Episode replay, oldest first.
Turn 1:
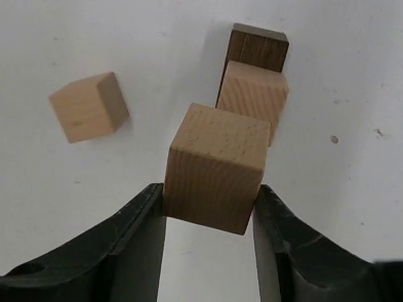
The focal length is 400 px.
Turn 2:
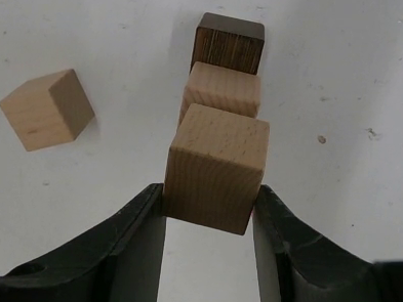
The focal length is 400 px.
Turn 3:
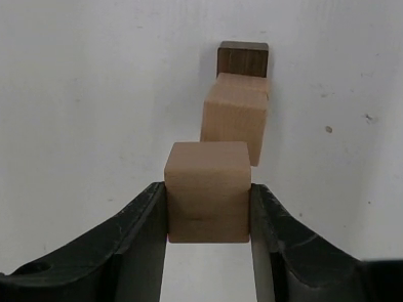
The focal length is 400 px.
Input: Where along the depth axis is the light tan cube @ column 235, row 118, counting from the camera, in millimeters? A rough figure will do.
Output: 184
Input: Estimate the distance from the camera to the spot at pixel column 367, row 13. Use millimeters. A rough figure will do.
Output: 239
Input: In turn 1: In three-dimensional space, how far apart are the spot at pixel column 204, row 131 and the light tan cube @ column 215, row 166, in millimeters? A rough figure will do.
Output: 15
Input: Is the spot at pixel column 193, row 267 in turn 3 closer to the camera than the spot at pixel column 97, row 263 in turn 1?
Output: No
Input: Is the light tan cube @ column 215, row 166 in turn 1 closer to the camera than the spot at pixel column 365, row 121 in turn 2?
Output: Yes
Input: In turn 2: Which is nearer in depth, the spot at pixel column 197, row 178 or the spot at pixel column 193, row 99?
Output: spot at pixel column 197, row 178
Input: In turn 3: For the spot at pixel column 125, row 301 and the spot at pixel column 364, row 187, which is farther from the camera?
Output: spot at pixel column 364, row 187
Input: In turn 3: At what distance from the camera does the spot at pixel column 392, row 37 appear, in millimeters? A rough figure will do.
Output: 242
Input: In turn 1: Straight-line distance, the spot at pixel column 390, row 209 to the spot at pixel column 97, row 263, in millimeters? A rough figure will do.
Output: 233
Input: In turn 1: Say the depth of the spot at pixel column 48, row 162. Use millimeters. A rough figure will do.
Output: 275
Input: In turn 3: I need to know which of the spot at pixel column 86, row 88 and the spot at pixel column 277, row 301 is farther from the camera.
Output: spot at pixel column 86, row 88
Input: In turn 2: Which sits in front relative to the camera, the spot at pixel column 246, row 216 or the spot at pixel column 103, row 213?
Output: spot at pixel column 246, row 216
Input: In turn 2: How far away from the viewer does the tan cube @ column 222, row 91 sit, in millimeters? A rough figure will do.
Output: 156
